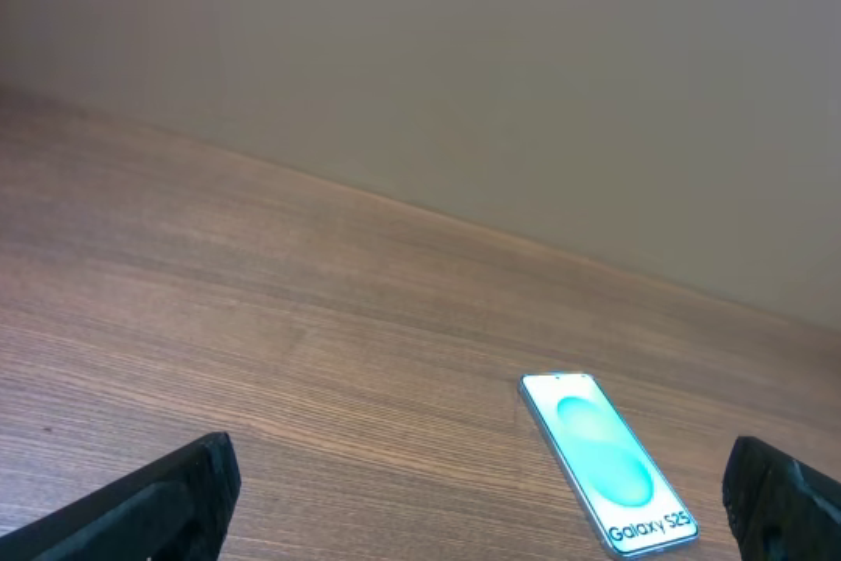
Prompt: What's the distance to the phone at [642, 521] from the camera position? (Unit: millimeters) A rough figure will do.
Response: ~310 mm.

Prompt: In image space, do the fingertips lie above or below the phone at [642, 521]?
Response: Above.

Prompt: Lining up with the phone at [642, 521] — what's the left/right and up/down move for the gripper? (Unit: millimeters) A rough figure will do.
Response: Right 95 mm, down 196 mm.

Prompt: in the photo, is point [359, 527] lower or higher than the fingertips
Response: Lower.

